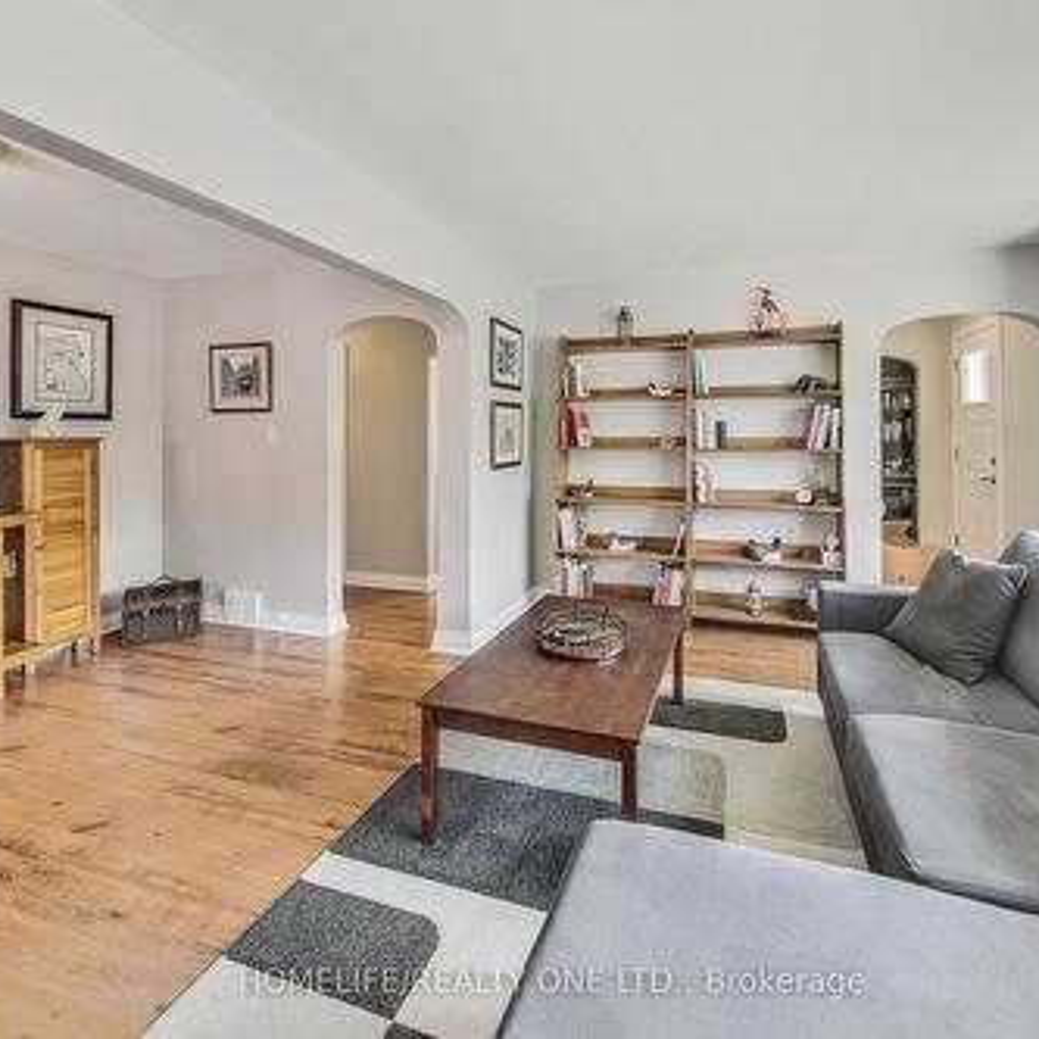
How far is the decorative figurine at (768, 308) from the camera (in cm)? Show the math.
Endpoints: (757, 286), (774, 332)
Actual size ≈ 30.9 cm
Size in pixels = √((774 - 757)² + (332 - 286)²) = 49 px
Focal length ≈ 650 px
Distance from the camera = focal length · actual size / size in pixels = 650 · 30.9 / 49 = 409.9 cm
